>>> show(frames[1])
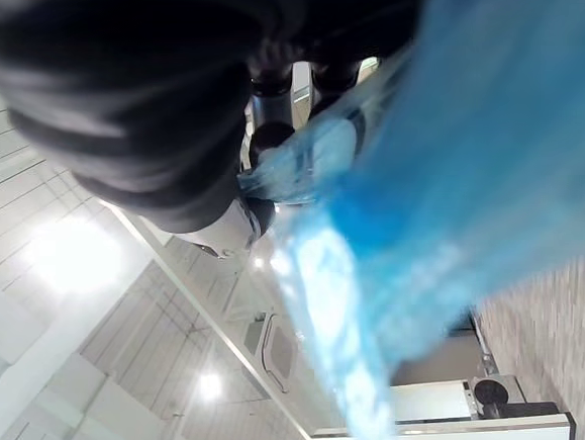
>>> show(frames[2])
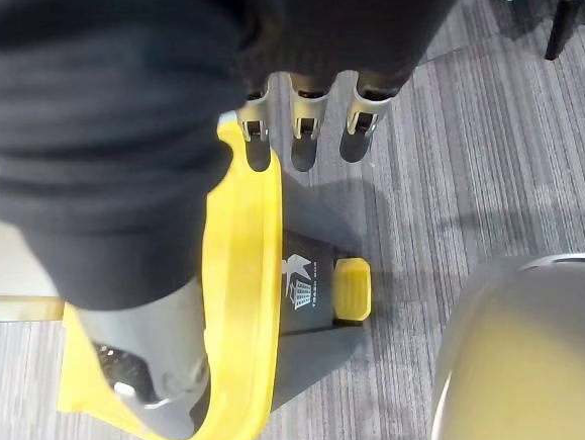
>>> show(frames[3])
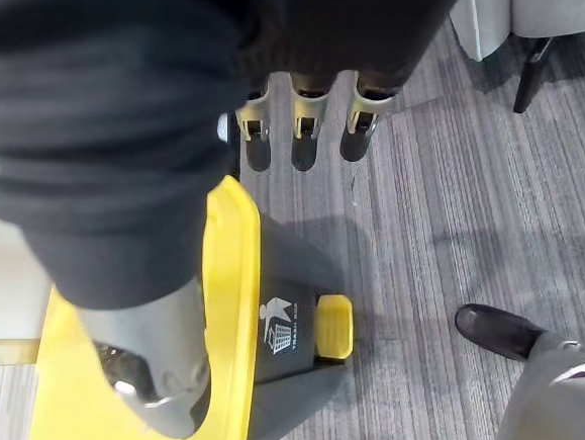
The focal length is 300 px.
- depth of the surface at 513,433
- Approx. 22.8 centimetres
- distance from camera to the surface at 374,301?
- Approx. 63.5 centimetres
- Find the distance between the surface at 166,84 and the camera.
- Approx. 4.3 centimetres
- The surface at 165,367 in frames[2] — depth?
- Approx. 5.8 centimetres
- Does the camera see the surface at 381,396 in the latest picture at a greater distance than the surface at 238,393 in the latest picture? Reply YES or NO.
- YES
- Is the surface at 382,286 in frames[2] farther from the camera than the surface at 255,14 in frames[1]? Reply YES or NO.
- YES
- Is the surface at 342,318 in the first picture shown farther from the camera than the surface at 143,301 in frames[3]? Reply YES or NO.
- YES
